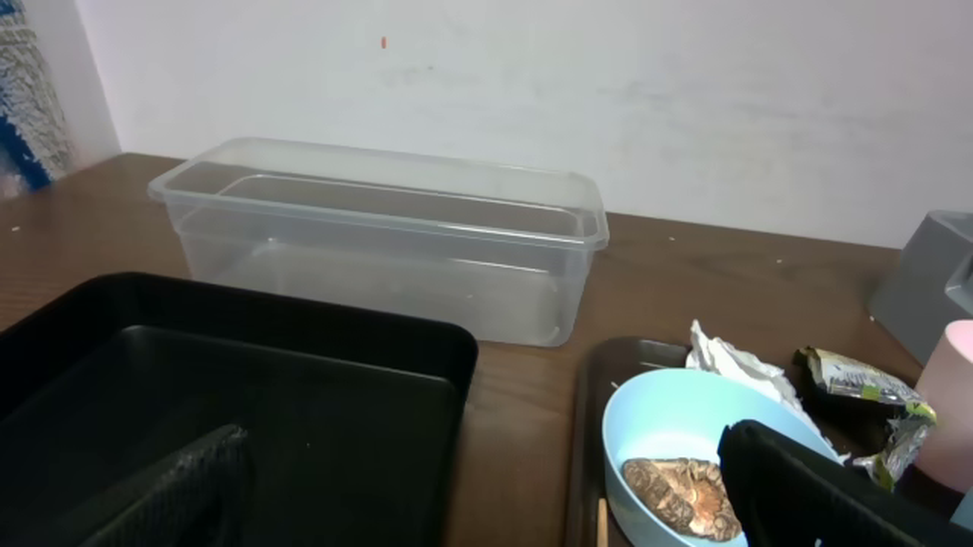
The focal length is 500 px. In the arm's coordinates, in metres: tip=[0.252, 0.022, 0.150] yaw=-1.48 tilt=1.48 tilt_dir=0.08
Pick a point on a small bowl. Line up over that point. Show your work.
Small bowl: at (671, 411)
Spot straight below the gripper: below the image
Offset right in the image ≈ 0.126 m
Offset up in the image ≈ 0.146 m
Image right, in the arm's axes = (cos(yaw), sin(yaw)) = (cos(-1.48), sin(-1.48)) = (0.091, -0.996)
Image up, in the arm's axes = (-sin(yaw), cos(yaw)) = (0.996, 0.091)
Move = offset right · image right + offset up · image up = 0.126 · (0.091, -0.996) + 0.146 · (0.996, 0.091) = (0.157, -0.112) m
Goal = tip + move = (0.252, 0.022) + (0.157, -0.112) = (0.409, -0.090) m
Length of the move = √(0.157² + (-0.112)²) = 0.193 m
Lined up before the move (within 0.02 m)? 0.193 ≥ 0.02, so no
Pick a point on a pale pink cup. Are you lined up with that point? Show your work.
Pale pink cup: at (944, 386)
Spot straight below the gripper: below the image
Offset right in the image ≈ 0.270 m
Offset up in the image ≈ 0.138 m
Image right, in the arm's axes = (cos(yaw), sin(yaw)) = (cos(-1.48), sin(-1.48)) = (0.091, -0.996)
Image up, in the arm's axes = (-sin(yaw), cos(yaw)) = (0.996, 0.091)
Move = offset right · image right + offset up · image up = 0.270 · (0.091, -0.996) + 0.138 · (0.996, 0.091) = (0.162, -0.256) m
Goal = tip + move = (0.252, 0.022) + (0.162, -0.256) = (0.414, -0.234) m
Length of the move = √(0.162² + (-0.256)²) = 0.303 m
Lined up (within 0.02 m)? 0.303 ≥ 0.02, so no
